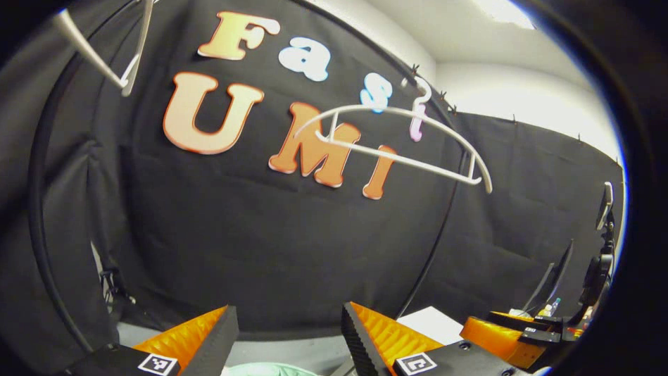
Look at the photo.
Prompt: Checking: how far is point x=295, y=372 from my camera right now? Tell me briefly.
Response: Roughly 66.5 cm.

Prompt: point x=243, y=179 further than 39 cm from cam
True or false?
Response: true

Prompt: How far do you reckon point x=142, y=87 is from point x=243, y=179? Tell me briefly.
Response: Approximately 57.5 cm.

